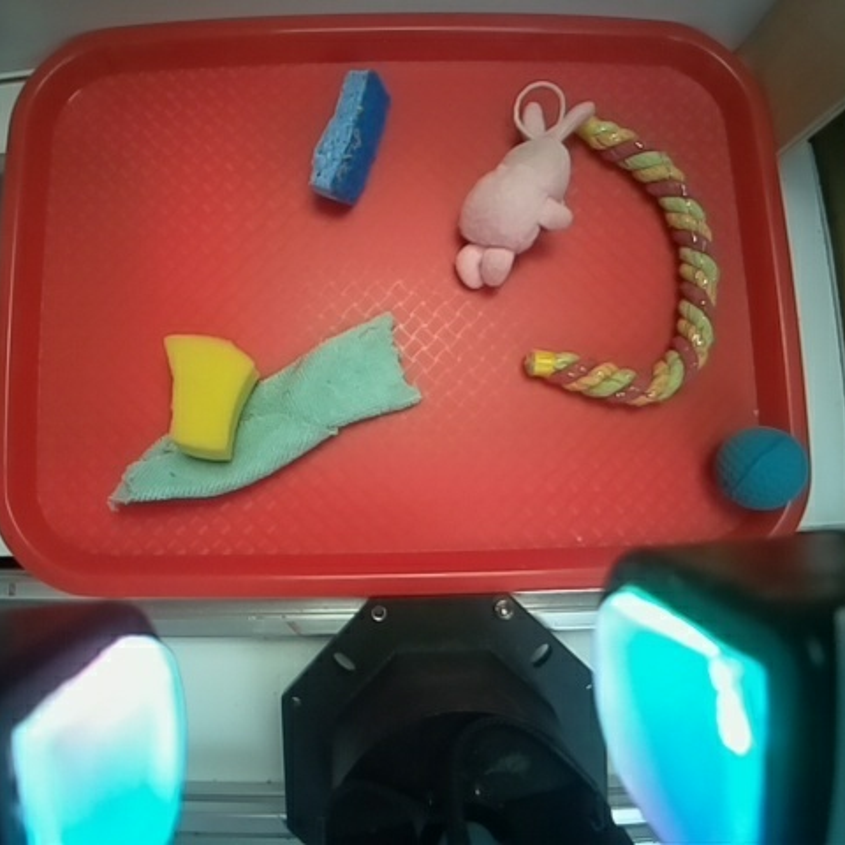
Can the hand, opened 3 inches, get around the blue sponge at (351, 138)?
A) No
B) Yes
B) Yes
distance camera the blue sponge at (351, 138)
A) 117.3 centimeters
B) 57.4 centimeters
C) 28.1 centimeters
C) 28.1 centimeters
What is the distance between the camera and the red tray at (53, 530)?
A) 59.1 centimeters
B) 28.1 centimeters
B) 28.1 centimeters
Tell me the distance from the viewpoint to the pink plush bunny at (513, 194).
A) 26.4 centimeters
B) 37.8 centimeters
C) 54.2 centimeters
A) 26.4 centimeters
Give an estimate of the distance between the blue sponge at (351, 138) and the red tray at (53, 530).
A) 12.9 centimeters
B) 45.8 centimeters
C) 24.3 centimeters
C) 24.3 centimeters
